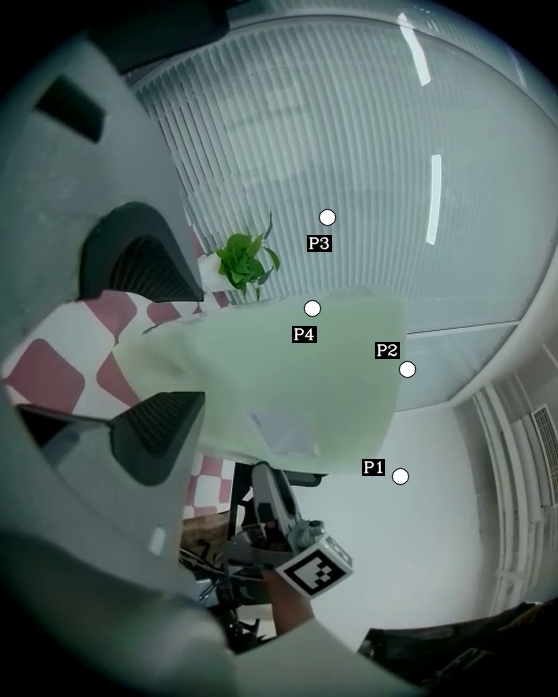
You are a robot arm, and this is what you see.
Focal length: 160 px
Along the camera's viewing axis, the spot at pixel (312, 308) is 10.3 cm out.
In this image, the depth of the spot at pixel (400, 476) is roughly 112.3 cm.
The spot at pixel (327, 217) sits 36.6 cm from the camera.
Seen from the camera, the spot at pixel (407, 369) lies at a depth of 86.6 cm.
